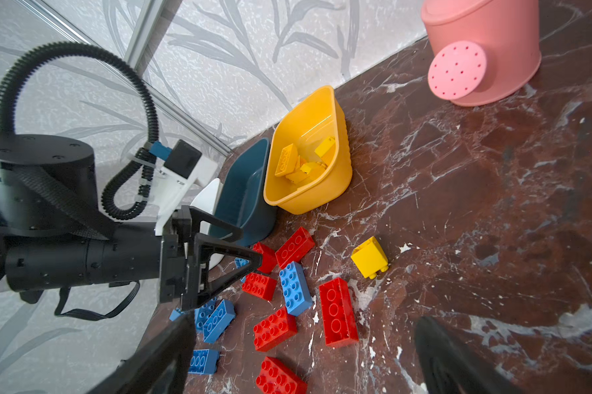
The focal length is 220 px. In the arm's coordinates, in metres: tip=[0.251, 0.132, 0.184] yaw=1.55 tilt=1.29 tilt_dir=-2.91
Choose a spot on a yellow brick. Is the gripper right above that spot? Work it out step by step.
Yellow brick: pixel (368, 256)
Spot straight below the gripper: (431, 367)
Gap right in the image ≈ -0.026 m
Gap up in the image ≈ 0.098 m
Image right, in the arm's axes = (cos(yaw), sin(yaw)) = (cos(1.55), sin(1.55)) = (0.021, 1.000)
Image up, in the arm's axes = (-sin(yaw), cos(yaw)) = (-1.000, 0.021)
Move = gap right × image right + gap up × image up = -0.026 × (0.021, 1.000) + 0.098 × (-1.000, 0.021) = (-0.099, -0.024) m
Target = tip + move = (0.251, 0.132) + (-0.099, -0.024) = (0.152, 0.108) m
Distance to move = √((-0.099)² + (-0.024)²) = 0.102 m
Lined up (within 0.02 m)? 0.102 ≥ 0.02, so no
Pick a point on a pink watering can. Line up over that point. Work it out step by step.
Pink watering can: pixel (483, 32)
Spot straight below the gripper: (431, 367)
Gap right in the image ≈ 0.165 m
Gap up in the image ≈ 0.232 m
Image right, in the arm's axes = (cos(yaw), sin(yaw)) = (cos(1.55), sin(1.55)) = (0.021, 1.000)
Image up, in the arm's axes = (-sin(yaw), cos(yaw)) = (-1.000, 0.021)
Move = gap right × image right + gap up × image up = 0.165 × (0.021, 1.000) + 0.232 × (-1.000, 0.021) = (-0.229, 0.170) m
Target = tip + move = (0.251, 0.132) + (-0.229, 0.170) = (0.022, 0.302) m
Distance to move = √((-0.229)² + 0.170²) = 0.285 m
Lined up before the move (within 0.02 m)? 0.285 ≥ 0.02, so no
